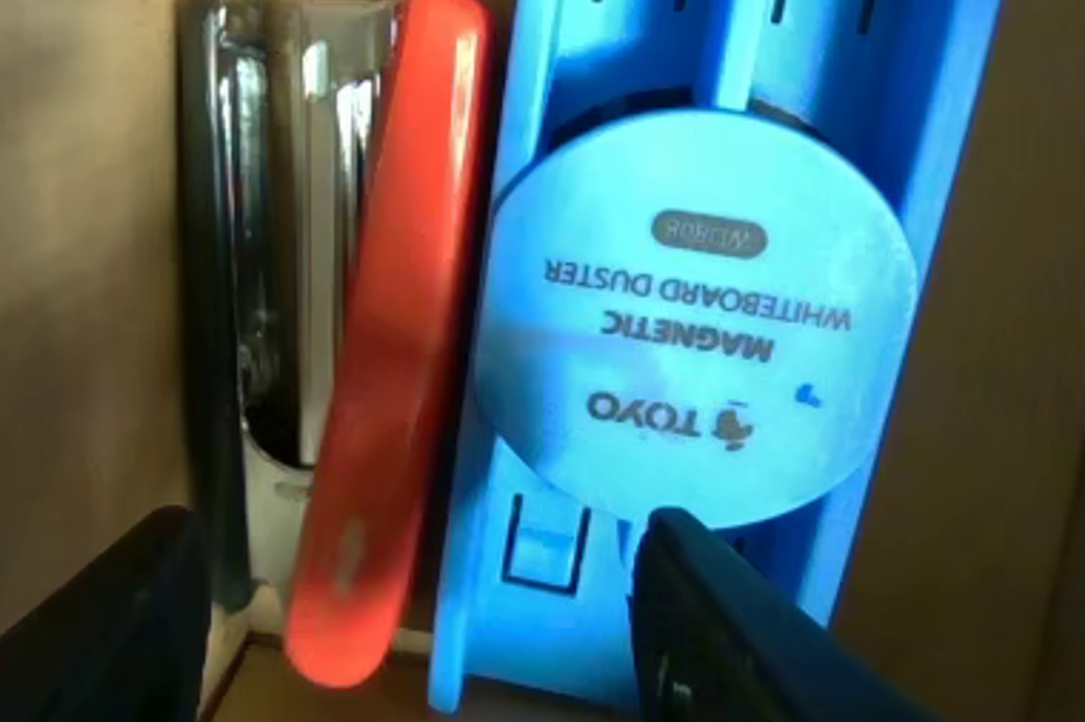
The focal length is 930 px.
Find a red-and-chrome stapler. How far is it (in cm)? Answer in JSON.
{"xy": [358, 358], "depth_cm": 12.4}
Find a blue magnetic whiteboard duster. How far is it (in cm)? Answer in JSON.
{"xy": [740, 144], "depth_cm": 10.1}
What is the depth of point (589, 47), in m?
0.116
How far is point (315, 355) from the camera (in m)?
0.133
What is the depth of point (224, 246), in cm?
13.0
